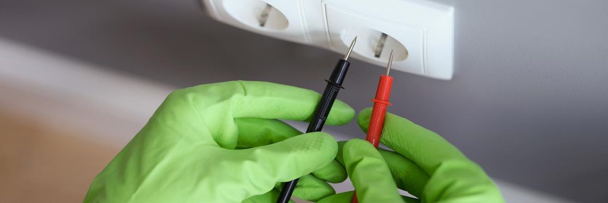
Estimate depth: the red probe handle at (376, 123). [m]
approx. 0.483 m

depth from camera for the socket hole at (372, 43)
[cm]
approx. 50.9 cm

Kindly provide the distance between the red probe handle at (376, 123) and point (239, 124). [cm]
approx. 8.7 cm

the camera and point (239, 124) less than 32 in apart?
yes

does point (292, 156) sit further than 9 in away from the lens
yes

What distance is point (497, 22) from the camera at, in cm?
approx. 44.0 cm

